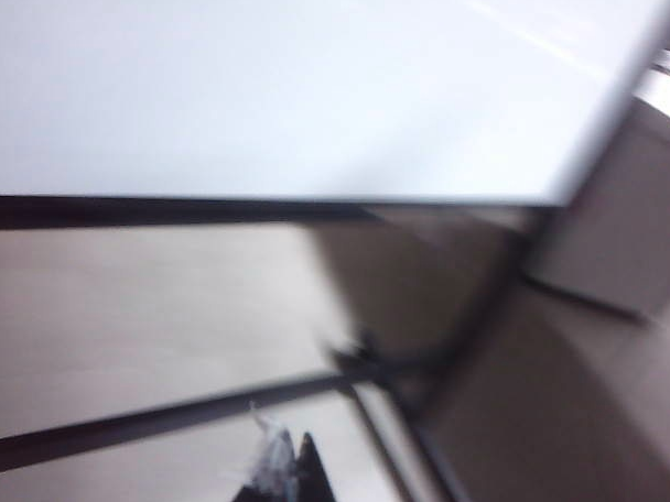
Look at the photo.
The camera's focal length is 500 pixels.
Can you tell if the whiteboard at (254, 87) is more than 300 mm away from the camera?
Yes.
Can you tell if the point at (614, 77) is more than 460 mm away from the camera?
Yes.
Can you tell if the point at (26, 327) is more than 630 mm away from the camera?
Yes.
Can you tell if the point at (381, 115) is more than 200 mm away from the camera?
Yes.
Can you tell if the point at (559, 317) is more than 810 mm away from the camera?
Yes.
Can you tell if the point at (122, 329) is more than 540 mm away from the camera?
Yes.
